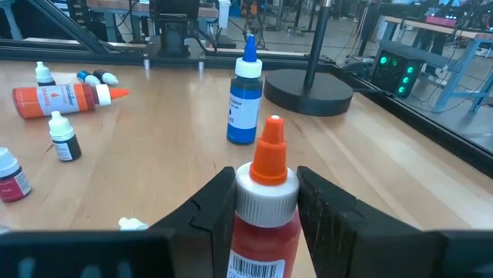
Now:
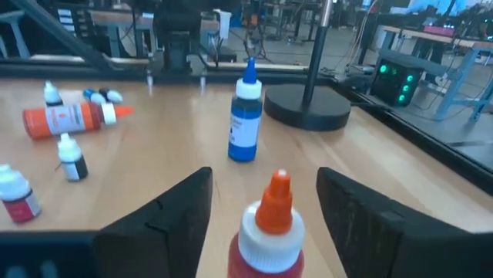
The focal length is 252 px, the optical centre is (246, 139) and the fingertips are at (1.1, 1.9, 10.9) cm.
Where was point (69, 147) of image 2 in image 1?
[61, 126]
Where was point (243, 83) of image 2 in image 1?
[243, 61]
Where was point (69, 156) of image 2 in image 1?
[61, 135]
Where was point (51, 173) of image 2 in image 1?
[42, 152]
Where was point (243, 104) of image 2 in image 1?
[242, 83]
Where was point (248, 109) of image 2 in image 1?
[248, 89]
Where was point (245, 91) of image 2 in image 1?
[245, 69]
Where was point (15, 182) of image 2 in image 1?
[3, 160]
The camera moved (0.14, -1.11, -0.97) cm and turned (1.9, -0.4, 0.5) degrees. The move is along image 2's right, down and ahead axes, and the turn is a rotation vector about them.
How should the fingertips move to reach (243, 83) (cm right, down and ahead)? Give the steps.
Match in image 1: (243, 61)
Lens distortion: small
Corrected for the turn = (243, 61) rotated by (-1.9, 0.4, -0.5) degrees = (244, 70)
Shift in y = 70 - 83 = -13 px
Pixels from centre = 70 - 139 = -69 px
Depth = (focal length * move down - pixels from centre * move ahead) / shift = (252 * (-1.11) - (-69) * (-0.97)) / (-13) = (-279.72 - 66.93) / (-13) = -346.65 / (-13) = 26.7 cm
Right of the camera = (x - centre x) * depth / focal length = (243 - 246) * 26.7 / 252 = -0.3 cm
Down from the camera = (y - centre y) * depth / focal length = (83 - 139) * 26.7 / 252 = -5.9 cm
Offset = (right, down, depth) - fingertips = (-0.3, -5.9, 26.7) - (1.1, 1.9, 10.9) = (-1.4, -7.8, 15.8) cm
Between the fingers? no
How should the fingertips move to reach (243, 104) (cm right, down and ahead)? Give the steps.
Match in image 1: (242, 83)
Lens distortion: small
Corrected for the turn = (242, 83) rotated by (-1.9, 0.4, -0.5) degrees = (243, 92)
Shift in y = 92 - 104 = -12 px
Pixels from centre = 92 - 139 = -47 px
Depth = (focal length * move down - pixels from centre * move ahead) / shift = (252 * (-1.11) - (-47) * (-0.97)) / (-12) = (-279.72 - 45.59) / (-12) = -325.31 / (-12) = 27.1 cm
Right of the camera = (x - centre x) * depth / focal length = (243 - 246) * 27.1 / 252 = -0.3 cm
Down from the camera = (y - centre y) * depth / focal length = (104 - 139) * 27.1 / 252 = -3.8 cm
Offset = (right, down, depth) - fingertips = (-0.3, -3.8, 27.1) - (1.1, 1.9, 10.9) = (-1.4, -5.7, 16.2) cm
Between the fingers? no
